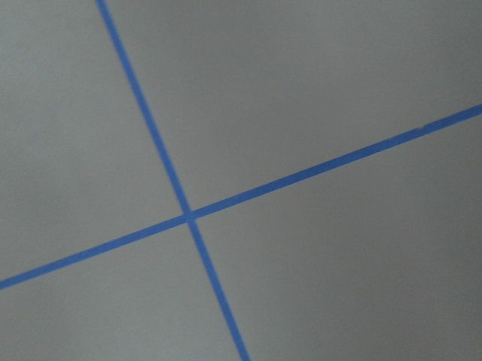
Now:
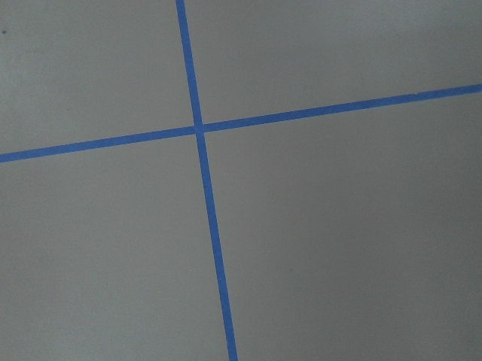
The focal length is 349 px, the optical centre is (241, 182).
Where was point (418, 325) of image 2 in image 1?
out of view
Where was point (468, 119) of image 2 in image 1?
[457, 159]
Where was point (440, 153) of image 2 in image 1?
[431, 207]
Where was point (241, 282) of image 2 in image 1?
out of view
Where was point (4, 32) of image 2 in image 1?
out of view
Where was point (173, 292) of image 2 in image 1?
out of view
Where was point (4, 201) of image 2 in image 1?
out of view
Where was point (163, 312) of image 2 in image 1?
out of view
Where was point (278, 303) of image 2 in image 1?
out of view
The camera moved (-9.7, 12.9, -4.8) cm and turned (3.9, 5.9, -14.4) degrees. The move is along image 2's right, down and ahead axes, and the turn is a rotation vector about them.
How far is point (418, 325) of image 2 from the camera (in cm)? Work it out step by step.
In image 1: out of view, so can't triangulate
Depth ≈ 41.6 cm
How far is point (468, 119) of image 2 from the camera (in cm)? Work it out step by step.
In image 1: (457, 159)
Lens distortion: small
Without the rotation = (457, 159) rotated by (-3.9, -5.9, 14.4) degrees = (407, 230)
Shift in y = 230 - 119 = 111 px
Pixels from centre = 230 - 182 = 48 px
Depth = (focal length × move down - pixels from centre × move ahead) / shift = (349 × 12.9 - 48 × (-4.8)) / 111 = (4502.1 - (-230.4)) / 111 = 4732.5 / 111 = 42.6 cm
